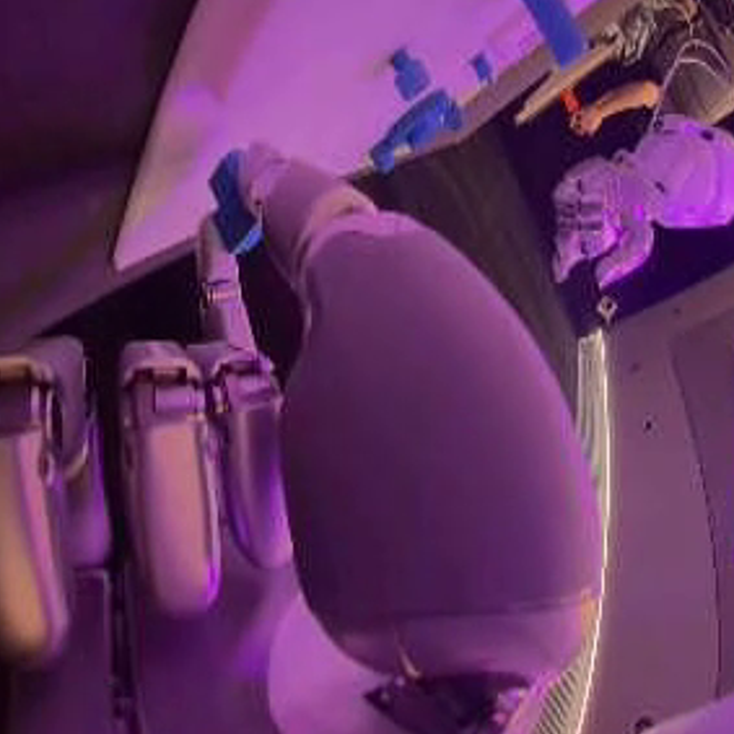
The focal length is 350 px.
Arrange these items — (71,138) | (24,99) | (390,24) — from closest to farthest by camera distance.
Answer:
(24,99), (71,138), (390,24)

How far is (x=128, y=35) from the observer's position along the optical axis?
0.055 m

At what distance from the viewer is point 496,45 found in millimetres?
206

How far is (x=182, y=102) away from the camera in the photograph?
0.082 m

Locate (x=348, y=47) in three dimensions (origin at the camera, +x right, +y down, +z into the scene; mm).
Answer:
(-3, -80, 92)

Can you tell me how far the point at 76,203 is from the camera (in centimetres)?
9.1

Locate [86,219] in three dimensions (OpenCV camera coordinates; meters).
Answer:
(-0.110, -0.045, 0.104)

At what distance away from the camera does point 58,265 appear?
0.113 meters

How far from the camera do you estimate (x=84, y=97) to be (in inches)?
2.35

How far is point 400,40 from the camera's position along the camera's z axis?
0.352 feet

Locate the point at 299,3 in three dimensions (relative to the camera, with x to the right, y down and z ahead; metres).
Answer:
(-0.013, -0.067, 0.062)

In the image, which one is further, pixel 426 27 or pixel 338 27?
pixel 426 27

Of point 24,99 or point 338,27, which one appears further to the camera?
point 338,27

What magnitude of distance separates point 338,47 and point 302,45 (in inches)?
0.70

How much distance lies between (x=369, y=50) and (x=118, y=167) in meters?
0.097

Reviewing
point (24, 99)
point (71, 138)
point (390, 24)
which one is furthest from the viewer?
point (390, 24)

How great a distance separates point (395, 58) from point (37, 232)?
0.486ft

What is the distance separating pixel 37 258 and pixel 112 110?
7.0cm

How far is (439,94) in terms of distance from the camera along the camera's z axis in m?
0.244

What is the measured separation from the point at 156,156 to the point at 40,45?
2.23 inches

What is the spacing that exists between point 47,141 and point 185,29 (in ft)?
0.155

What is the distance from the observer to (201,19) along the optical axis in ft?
0.204
